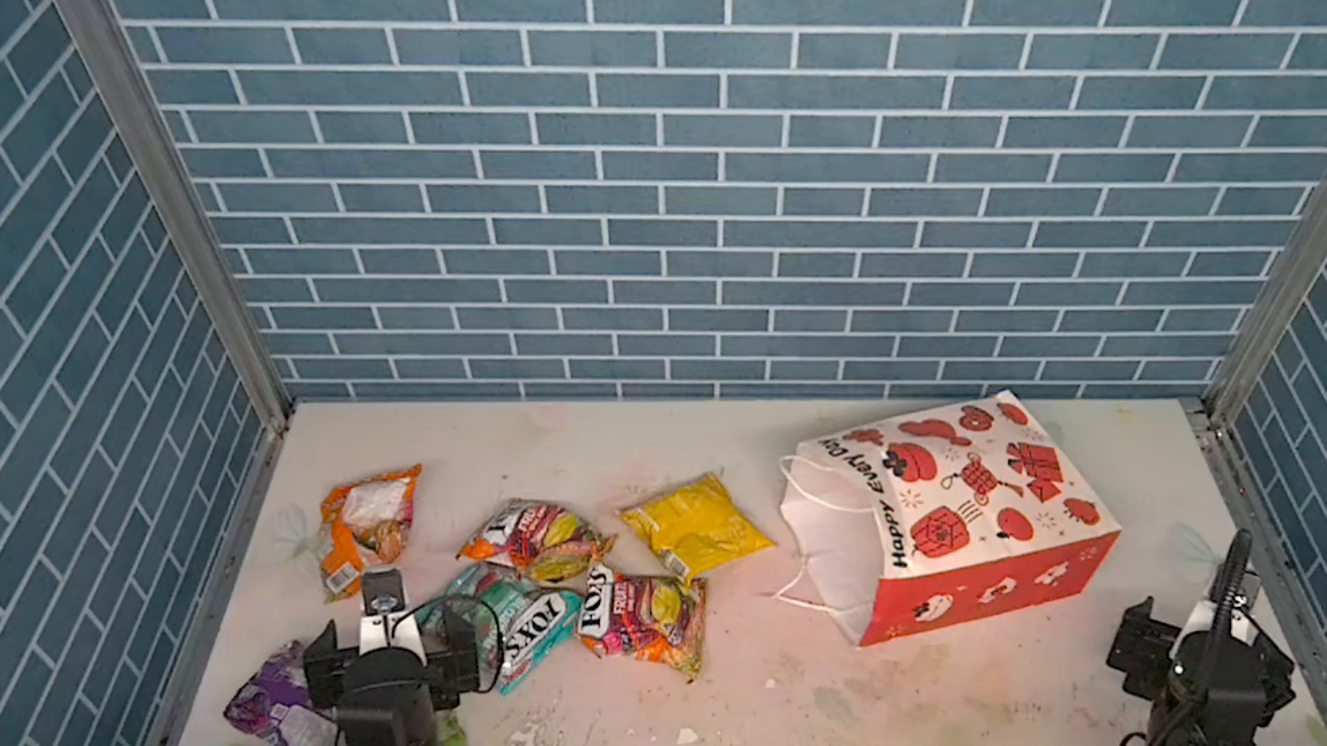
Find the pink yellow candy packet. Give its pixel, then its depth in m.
(660, 616), 0.970 m
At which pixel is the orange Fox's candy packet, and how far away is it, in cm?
(545, 542), 105.8 cm
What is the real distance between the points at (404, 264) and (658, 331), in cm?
30.2
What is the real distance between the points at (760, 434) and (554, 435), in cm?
25.6
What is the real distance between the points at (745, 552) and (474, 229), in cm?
46.1
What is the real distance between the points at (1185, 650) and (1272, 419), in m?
0.60
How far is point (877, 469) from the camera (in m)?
0.97
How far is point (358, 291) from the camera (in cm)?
115.9
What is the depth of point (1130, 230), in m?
1.09
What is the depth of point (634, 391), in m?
1.29
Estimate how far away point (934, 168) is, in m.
1.03
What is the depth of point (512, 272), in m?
1.14
